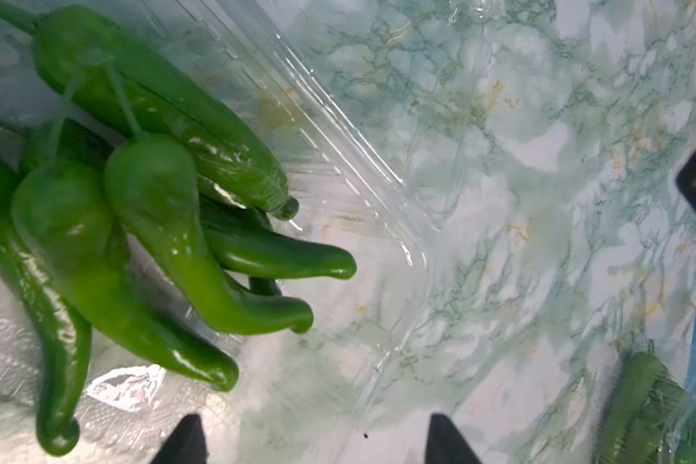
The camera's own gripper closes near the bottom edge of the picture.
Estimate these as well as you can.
How much should the hand move in the plane normal to the approach direction to point right at the open container at (x=309, y=100) (cm)? A rough figure will do. Say it as you would aloud.
Zero centimetres to the right, then two centimetres up
How much more forward travel do the fingers need to be level with the open container at (x=309, y=100) (cm)? A rough figure will do. Say it as you would aloud.
Thirteen centimetres
